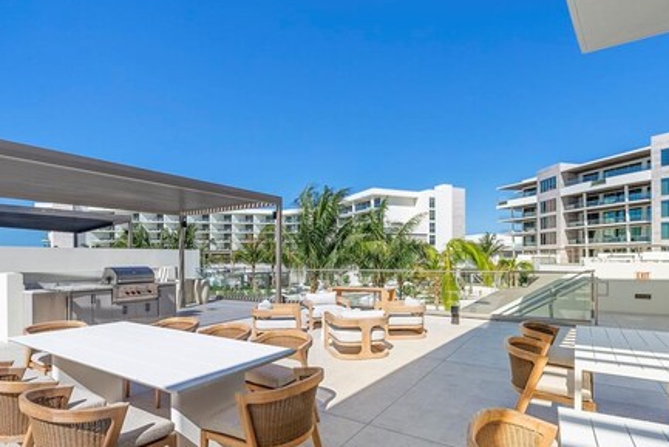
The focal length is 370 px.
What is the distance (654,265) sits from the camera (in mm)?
10568

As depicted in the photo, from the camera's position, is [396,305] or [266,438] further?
[396,305]

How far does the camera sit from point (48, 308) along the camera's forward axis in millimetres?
6077

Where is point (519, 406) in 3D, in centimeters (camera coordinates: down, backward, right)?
(153, -293, 154)

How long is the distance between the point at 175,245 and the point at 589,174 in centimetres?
4485

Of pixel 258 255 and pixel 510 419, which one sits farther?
pixel 258 255

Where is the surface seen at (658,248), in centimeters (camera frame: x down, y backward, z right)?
(250, -3355, 2952)

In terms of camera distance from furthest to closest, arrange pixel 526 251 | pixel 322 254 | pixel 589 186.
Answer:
pixel 526 251, pixel 589 186, pixel 322 254

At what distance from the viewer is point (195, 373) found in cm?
216

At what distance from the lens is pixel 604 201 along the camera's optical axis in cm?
3998

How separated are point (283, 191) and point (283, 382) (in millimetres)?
53545

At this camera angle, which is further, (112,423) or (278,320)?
(278,320)

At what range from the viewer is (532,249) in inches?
1862

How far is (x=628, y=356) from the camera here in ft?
8.90

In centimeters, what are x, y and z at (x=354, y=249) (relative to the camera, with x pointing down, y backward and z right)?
(110, -1397, 76)

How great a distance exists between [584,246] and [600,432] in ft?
155

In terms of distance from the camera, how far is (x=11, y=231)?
39.5 ft

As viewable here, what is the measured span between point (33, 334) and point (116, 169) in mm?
2743

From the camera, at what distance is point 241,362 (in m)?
2.39

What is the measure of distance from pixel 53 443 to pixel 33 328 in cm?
283

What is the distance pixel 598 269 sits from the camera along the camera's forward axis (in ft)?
40.0

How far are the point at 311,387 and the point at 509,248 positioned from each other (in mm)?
53943

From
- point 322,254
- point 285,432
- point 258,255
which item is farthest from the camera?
point 258,255
